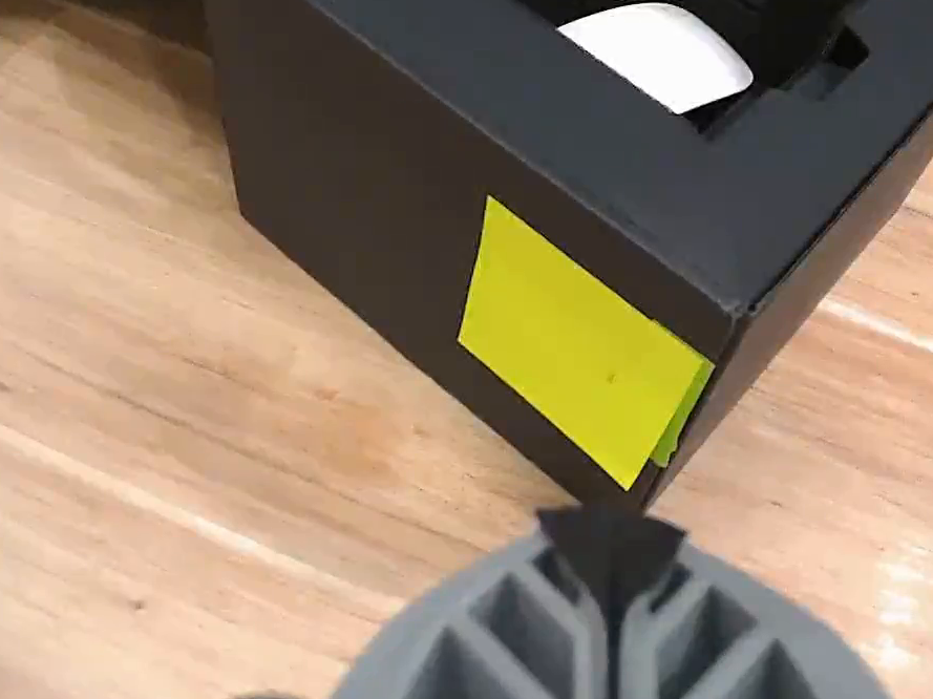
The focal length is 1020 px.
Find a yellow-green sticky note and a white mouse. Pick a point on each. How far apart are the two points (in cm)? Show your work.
Yellow-green sticky note: at (610, 373), depth: about 31.1 cm
White mouse: at (648, 41), depth: about 39.7 cm
Difference across the image: about 12.1 cm
Depth difference = 39.7 - 31.1 = 8.6 cm
Distance = sqrt(difference across the image^2 + depth difference^2) = sqrt(12.1^2 + 8.6^2) = 14.8 cm
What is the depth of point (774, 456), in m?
0.408
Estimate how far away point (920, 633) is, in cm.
37.5
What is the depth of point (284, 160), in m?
0.367
